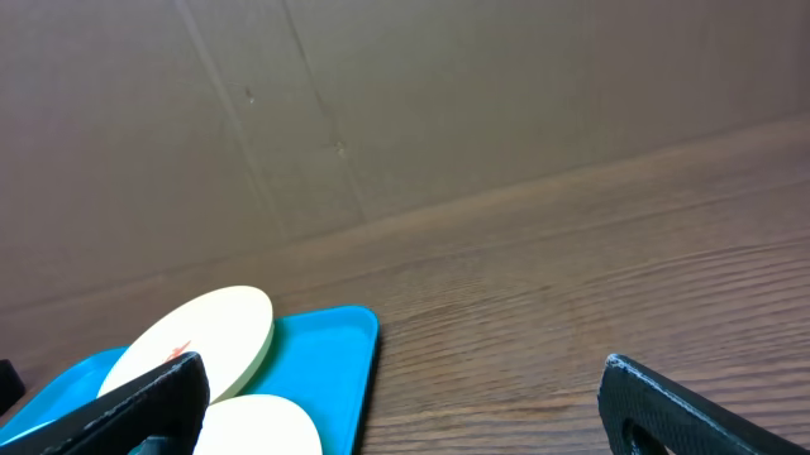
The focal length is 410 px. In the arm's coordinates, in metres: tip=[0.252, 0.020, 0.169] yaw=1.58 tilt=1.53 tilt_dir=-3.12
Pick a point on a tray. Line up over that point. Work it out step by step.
Tray: at (313, 372)
Going straight down, the gripper lands: below the image
Error right in the image ≈ -0.146 m
Error up in the image ≈ 0.206 m
Image right, in the arm's axes = (cos(yaw), sin(yaw)) = (cos(1.58), sin(1.58)) = (-0.009, 1.000)
Image up, in the arm's axes = (-sin(yaw), cos(yaw)) = (-1.000, -0.009)
Move = error right * image right + error up * image up = -0.146 * (-0.009, 1.000) + 0.206 * (-1.000, -0.009) = (-0.205, -0.148) m
Goal = tip + move = (0.252, 0.020) + (-0.205, -0.148) = (0.047, -0.128) m
Length of the move = sqrt((-0.205)^2 + (-0.148)^2) = 0.253 m
Lined up already (within 0.02 m)? 0.253 >= 0.02, so no
